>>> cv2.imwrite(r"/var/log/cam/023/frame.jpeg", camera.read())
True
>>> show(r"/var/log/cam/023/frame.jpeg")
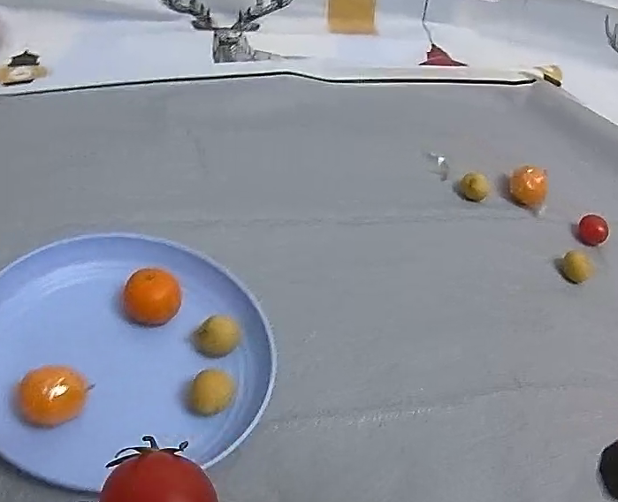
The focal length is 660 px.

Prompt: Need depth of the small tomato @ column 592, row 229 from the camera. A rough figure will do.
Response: Its depth is about 607 millimetres.

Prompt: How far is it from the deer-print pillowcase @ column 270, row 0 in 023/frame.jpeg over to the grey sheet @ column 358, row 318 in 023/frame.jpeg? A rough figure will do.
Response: It's about 444 millimetres.

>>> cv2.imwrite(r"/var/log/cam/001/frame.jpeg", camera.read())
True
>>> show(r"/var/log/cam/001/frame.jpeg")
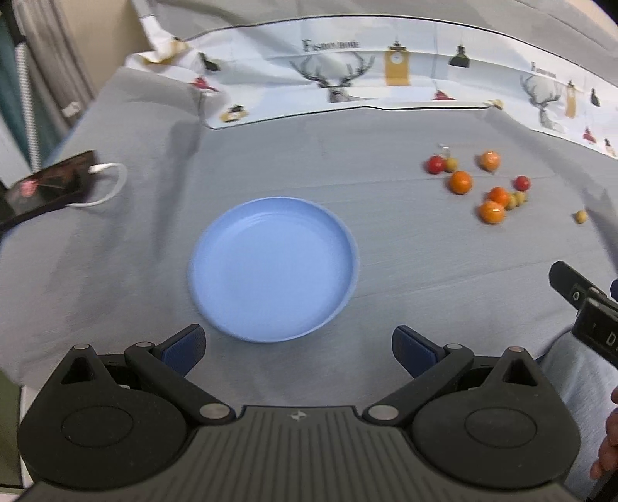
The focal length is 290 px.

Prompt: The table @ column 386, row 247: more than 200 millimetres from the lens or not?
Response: yes

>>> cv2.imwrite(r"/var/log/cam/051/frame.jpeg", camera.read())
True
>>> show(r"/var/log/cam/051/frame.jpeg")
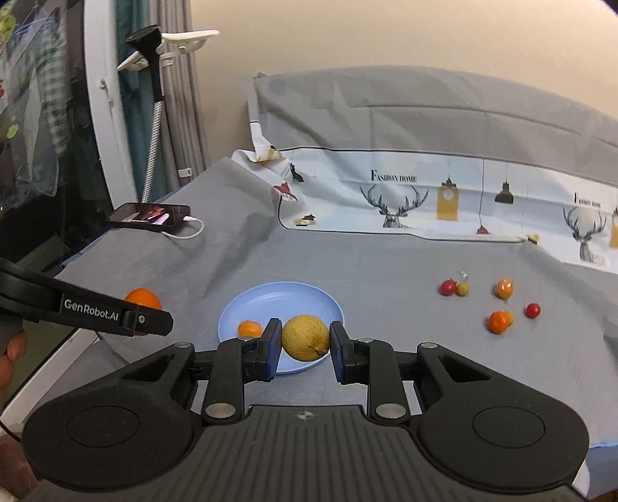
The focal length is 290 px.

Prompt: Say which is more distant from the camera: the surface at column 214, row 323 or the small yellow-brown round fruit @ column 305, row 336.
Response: The surface at column 214, row 323, it's more distant.

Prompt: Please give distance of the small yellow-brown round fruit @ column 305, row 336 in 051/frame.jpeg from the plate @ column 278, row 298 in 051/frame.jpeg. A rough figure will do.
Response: 388 millimetres

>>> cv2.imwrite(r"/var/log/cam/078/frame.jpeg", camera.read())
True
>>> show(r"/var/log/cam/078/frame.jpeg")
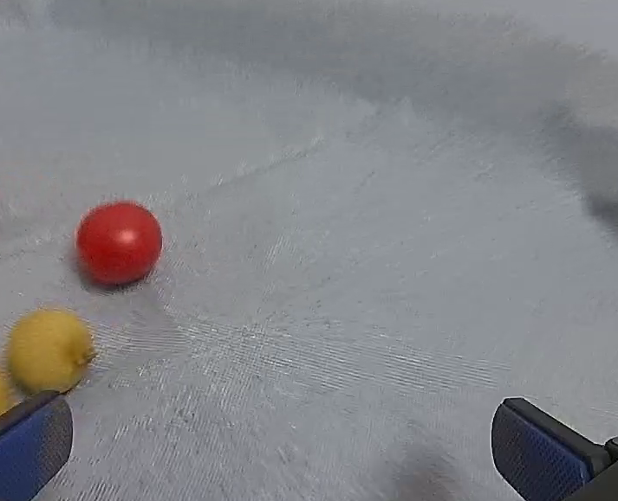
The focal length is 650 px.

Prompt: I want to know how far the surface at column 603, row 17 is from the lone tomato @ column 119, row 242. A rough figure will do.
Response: My estimate is 412 millimetres.

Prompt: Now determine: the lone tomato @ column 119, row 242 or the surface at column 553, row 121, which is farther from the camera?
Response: The surface at column 553, row 121.

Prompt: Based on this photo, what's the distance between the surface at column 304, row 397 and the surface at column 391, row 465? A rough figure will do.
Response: Just about 34 millimetres.

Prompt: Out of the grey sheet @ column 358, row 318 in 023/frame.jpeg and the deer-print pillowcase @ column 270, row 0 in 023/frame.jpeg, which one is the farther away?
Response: The deer-print pillowcase, I'd say.

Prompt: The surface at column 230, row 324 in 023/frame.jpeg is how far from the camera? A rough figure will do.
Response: It's 417 millimetres away.

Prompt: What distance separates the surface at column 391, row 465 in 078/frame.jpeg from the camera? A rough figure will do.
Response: The depth is 176 millimetres.

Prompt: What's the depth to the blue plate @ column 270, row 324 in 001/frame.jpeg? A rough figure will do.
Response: Somewhere near 313 millimetres.

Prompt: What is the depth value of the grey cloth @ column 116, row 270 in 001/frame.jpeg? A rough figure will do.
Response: Somewhere near 267 millimetres.

